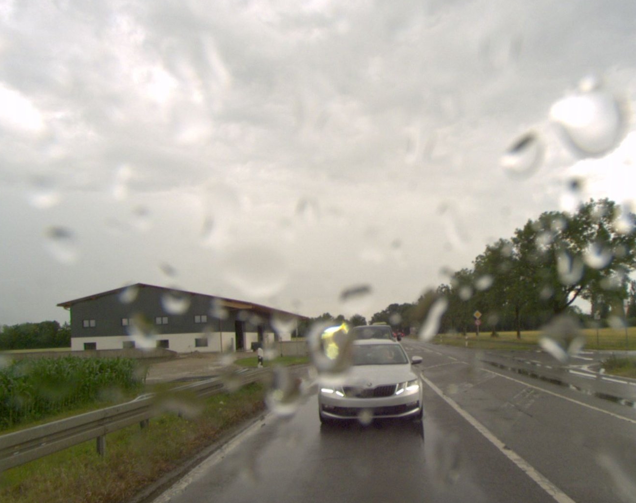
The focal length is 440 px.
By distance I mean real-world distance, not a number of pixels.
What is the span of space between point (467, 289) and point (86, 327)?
5656 cm

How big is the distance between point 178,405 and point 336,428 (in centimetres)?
263

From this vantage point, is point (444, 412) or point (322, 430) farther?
point (444, 412)

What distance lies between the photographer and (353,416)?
651 centimetres

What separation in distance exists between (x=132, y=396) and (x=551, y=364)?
17627 mm

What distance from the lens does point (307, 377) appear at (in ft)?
57.0

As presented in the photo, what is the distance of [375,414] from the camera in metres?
6.45

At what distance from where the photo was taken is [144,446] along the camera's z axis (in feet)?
20.7

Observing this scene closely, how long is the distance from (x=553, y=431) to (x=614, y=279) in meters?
41.3

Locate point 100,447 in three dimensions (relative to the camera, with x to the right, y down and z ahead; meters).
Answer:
(-2.49, 2.28, 5.16)

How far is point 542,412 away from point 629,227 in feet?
112

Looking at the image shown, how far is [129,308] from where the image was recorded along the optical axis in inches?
2718

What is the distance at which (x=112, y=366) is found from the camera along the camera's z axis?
19405 millimetres

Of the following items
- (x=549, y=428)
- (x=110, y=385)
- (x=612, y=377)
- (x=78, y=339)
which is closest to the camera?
(x=549, y=428)

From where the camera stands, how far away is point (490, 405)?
877 centimetres

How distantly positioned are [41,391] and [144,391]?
500cm

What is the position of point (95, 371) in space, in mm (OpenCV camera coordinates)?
(-8467, 4722, 17815)

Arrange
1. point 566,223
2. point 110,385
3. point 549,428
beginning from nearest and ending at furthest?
1. point 549,428
2. point 110,385
3. point 566,223

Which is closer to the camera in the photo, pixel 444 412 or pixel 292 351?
pixel 444 412

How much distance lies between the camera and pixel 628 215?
3536 cm

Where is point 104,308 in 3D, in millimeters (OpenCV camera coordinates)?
(-30882, 8855, 69530)

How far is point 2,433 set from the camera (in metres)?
12.3

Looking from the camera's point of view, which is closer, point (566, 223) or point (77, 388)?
point (77, 388)
